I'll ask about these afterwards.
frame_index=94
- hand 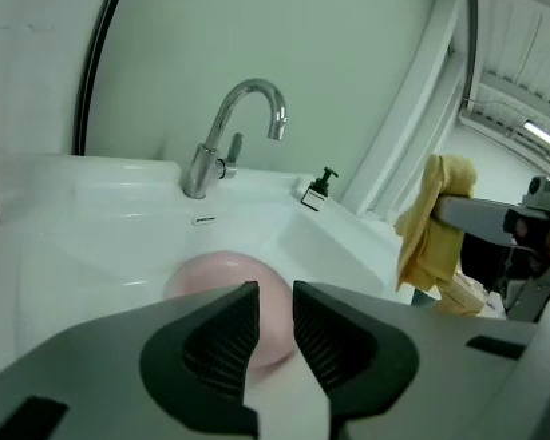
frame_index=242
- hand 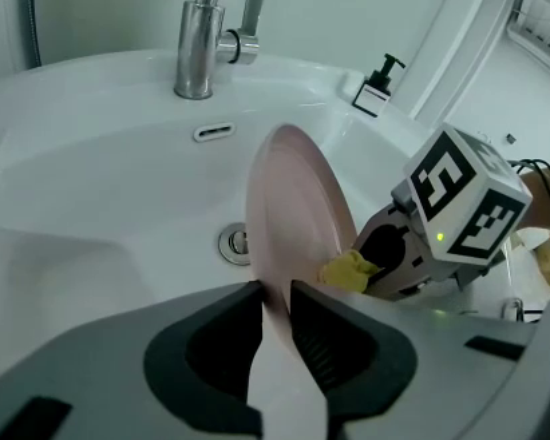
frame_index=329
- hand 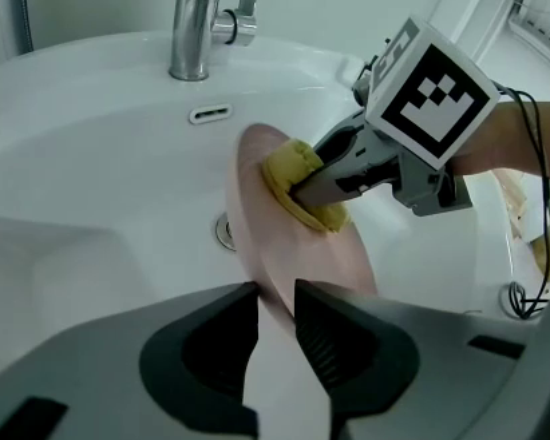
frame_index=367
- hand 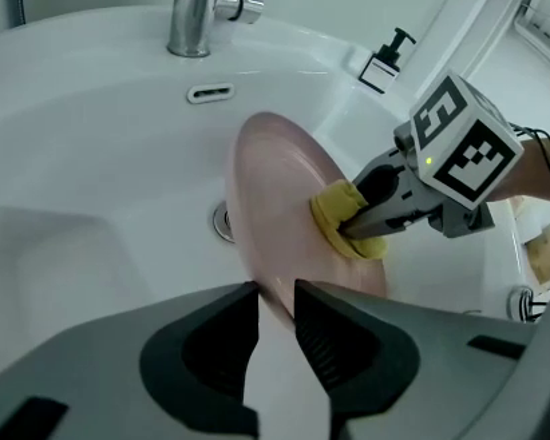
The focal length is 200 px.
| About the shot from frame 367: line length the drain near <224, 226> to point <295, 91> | 21.2cm. |
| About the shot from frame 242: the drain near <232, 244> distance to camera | 27.8cm. |
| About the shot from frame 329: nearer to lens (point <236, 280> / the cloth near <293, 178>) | The cloth near <293, 178>. |
